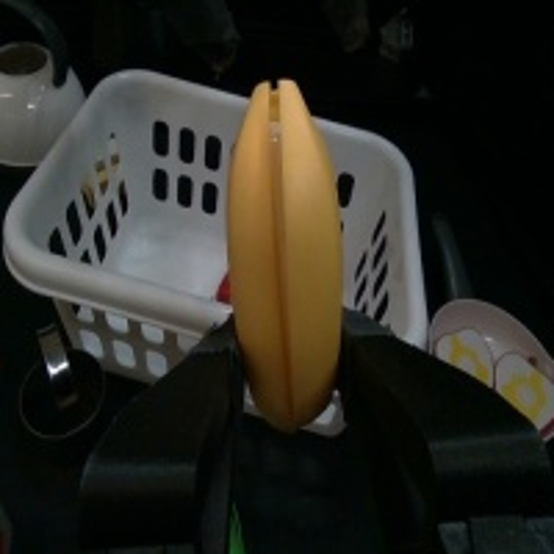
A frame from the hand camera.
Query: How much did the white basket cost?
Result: I can't tell from the photo how much the basket cost.
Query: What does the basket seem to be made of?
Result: The basket seems to be made of plastic.
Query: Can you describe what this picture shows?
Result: A dark gripper holds a yellow, banana-like object in front of a white basket with holes in its sides, with other household items around it on a dark surface.
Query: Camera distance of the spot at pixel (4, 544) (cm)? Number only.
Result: 27.1
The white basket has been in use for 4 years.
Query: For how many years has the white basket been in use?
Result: It has been in use for 4 years.
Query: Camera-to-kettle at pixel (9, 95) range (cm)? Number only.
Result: 47.0
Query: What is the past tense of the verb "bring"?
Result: The past tense of "bring" is "brought".
